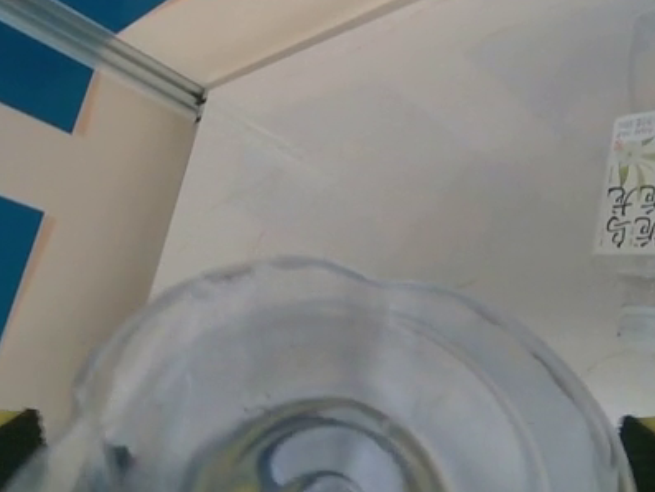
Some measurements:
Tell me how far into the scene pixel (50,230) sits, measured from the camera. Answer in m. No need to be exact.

0.80

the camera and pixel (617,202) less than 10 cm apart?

no

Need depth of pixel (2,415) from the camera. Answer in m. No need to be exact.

0.09

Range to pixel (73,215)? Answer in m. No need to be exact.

0.82

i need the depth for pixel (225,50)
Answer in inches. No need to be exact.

32

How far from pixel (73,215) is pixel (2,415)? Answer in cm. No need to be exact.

79

